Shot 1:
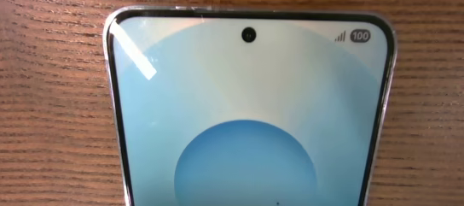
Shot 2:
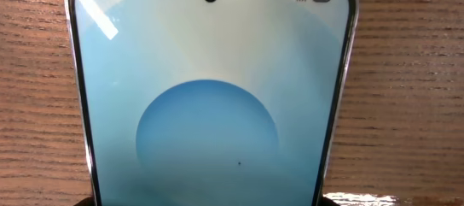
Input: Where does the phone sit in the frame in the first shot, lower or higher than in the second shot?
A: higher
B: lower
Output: B
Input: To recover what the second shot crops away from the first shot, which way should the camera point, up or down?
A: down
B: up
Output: B
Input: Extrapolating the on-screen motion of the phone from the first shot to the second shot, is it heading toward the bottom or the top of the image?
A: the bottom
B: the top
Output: B
